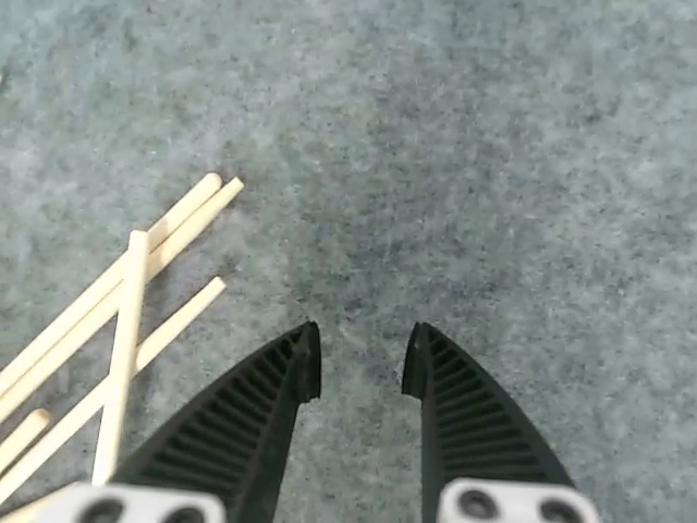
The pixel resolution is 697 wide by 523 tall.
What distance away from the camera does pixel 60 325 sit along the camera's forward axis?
150mm

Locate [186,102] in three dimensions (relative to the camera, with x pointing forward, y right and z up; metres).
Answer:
(0.152, -0.048, 0.047)

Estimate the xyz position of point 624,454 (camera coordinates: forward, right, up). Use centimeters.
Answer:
(13.4, 7.6, -5.4)

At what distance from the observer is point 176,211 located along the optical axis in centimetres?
14.5

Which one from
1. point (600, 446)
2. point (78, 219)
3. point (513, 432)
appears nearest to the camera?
point (513, 432)

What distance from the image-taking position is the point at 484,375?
10.6 cm

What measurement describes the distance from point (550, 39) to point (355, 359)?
0.107m

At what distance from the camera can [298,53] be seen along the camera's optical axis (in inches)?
5.85

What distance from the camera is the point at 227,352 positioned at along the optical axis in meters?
0.147

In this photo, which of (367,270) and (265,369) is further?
(367,270)

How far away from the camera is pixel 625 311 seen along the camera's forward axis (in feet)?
0.446

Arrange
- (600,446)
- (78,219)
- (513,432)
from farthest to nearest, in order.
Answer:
(78,219) → (600,446) → (513,432)

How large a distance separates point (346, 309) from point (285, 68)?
7.5 cm

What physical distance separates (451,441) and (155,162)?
0.117 m

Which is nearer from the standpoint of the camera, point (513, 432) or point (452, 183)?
point (513, 432)

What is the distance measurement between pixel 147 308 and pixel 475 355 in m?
0.098

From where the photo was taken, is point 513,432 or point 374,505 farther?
point 374,505

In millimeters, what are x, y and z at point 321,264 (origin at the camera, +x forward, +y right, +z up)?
(145, -6, -3)

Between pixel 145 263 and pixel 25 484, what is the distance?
0.271 feet

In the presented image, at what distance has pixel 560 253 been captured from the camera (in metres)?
0.138

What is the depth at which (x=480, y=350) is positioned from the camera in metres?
0.139

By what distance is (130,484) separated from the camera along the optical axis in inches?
3.06

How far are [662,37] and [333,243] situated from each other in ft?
0.355
